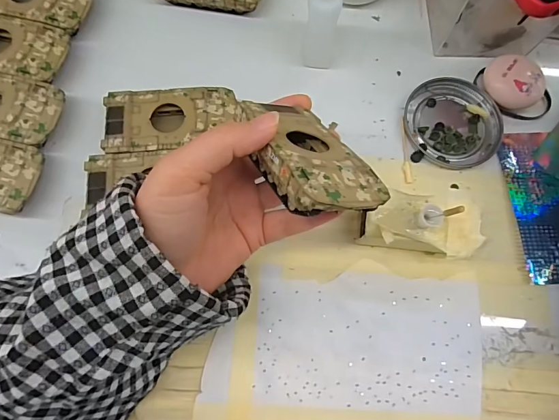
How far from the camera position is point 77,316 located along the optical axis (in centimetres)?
17.2

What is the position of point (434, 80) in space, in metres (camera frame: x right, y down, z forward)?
(0.134, -0.111, 0.315)

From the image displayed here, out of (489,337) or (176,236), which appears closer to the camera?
(176,236)

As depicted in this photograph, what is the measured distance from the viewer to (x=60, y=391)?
179 millimetres

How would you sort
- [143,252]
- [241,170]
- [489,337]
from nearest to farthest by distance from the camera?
[143,252] < [241,170] < [489,337]

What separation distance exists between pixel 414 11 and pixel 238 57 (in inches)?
6.63

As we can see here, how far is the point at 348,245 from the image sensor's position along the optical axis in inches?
11.14

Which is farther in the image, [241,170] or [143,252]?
[241,170]

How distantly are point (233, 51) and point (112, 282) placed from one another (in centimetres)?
23.1

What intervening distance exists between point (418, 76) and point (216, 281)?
240mm

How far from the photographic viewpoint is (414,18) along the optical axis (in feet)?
1.100

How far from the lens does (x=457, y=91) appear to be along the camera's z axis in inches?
12.37

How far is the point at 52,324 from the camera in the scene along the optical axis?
17.1 centimetres

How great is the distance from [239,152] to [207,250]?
0.199 feet

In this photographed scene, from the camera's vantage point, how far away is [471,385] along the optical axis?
0.848 ft

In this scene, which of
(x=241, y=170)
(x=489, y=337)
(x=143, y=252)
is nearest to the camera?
(x=143, y=252)

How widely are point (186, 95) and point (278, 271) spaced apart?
15.0 cm

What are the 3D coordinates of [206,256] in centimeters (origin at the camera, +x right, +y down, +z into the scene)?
(-3.9, 2.4, 21.1)

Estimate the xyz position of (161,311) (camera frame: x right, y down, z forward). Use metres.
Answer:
(-0.050, 0.043, 0.170)

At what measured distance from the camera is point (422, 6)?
0.338 m

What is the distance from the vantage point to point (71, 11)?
1.029 feet

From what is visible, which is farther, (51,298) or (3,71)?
(3,71)

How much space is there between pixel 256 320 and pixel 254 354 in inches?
0.87
